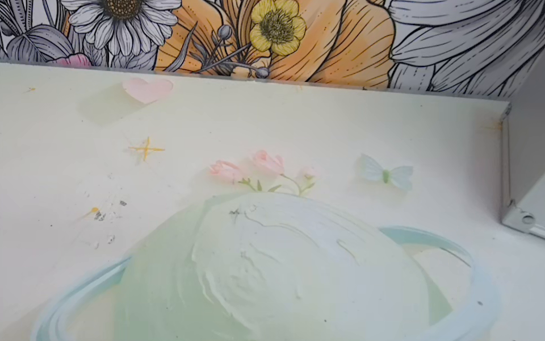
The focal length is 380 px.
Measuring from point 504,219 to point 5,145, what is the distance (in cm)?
38.3

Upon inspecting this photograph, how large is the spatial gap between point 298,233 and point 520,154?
186mm

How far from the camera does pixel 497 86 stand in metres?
0.508

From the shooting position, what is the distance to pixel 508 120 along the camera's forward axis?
0.408 metres

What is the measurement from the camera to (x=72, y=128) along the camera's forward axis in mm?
308

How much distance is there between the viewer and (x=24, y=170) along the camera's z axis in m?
0.262

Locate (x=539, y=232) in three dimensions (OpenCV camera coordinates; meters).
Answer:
(0.173, 0.041, 0.313)

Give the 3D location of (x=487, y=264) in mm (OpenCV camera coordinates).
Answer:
(132, 59, 289)

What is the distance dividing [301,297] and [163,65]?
310 mm

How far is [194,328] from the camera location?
204 mm

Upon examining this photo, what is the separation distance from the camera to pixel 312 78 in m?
0.479

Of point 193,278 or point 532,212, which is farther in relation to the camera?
point 532,212

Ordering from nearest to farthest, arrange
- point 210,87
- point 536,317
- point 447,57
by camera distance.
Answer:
1. point 536,317
2. point 210,87
3. point 447,57

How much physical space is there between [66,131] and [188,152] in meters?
0.109

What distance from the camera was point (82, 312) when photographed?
0.193 m

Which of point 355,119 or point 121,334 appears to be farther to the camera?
point 355,119

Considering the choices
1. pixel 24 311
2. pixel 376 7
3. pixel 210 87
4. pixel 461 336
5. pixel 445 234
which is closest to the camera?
pixel 24 311

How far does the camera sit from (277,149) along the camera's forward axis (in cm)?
34.2

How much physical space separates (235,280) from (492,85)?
40.3cm

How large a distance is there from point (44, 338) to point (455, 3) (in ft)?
1.506

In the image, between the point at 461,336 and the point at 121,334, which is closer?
the point at 121,334

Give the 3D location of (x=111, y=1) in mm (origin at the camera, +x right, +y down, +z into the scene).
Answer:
(-171, -167, 385)

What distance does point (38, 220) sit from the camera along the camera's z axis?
231 millimetres
